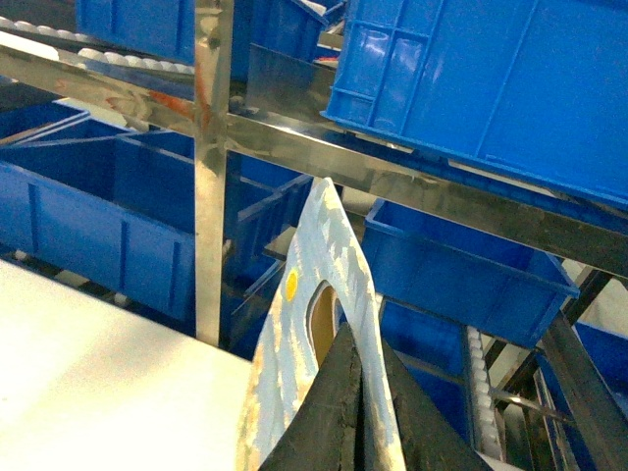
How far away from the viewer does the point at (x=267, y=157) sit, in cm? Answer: Roughly 39.0 cm from the viewpoint.
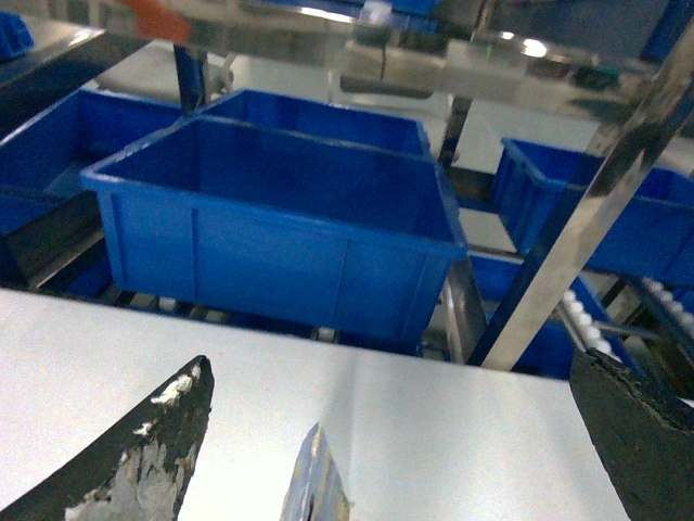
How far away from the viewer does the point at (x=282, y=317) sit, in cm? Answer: Roughly 57.9 cm from the viewpoint.
